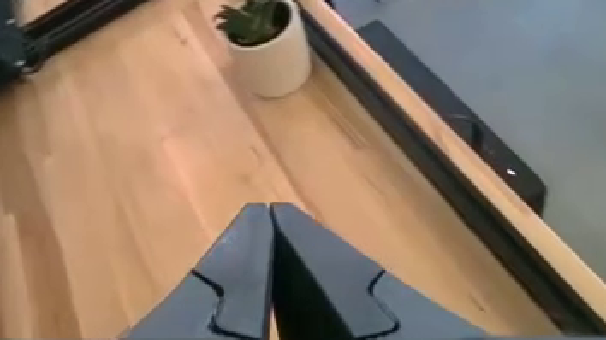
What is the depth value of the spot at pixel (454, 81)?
Roughly 161.2 cm.
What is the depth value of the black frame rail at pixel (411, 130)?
Roughly 49.2 cm.
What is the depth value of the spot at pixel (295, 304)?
Roughly 8.5 cm.
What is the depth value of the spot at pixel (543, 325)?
Roughly 39.8 cm.
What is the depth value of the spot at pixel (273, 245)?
Roughly 8.6 cm.
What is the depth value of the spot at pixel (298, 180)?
Roughly 50.3 cm.
